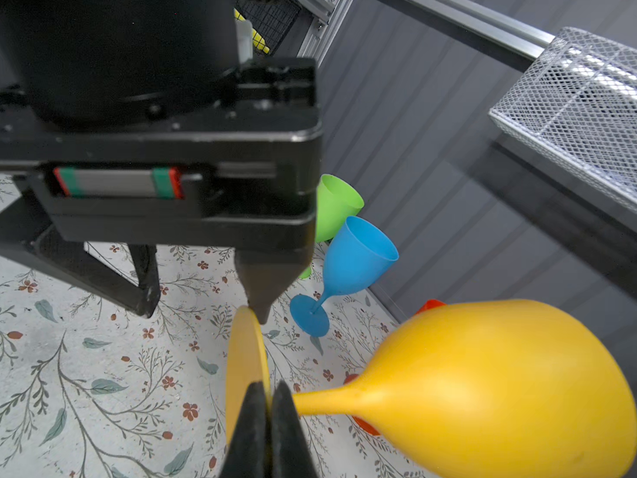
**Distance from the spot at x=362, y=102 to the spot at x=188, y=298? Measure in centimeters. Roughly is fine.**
About 54 cm.

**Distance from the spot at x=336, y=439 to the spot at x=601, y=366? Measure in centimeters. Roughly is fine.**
About 30 cm.

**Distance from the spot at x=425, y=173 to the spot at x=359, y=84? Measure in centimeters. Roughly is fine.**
About 24 cm.

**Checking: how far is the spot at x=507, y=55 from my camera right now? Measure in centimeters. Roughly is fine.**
About 52 cm.

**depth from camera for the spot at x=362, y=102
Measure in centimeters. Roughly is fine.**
About 67 cm.

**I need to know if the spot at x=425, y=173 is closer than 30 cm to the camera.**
Nope.

